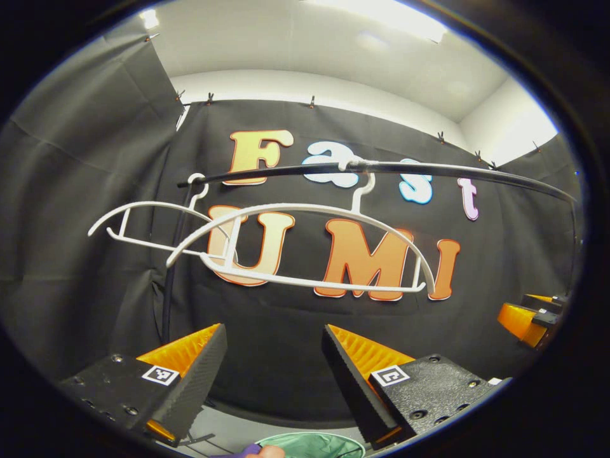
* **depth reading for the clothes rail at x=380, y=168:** 25 cm.
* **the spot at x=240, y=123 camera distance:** 77 cm.
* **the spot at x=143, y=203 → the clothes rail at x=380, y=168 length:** 37 cm.
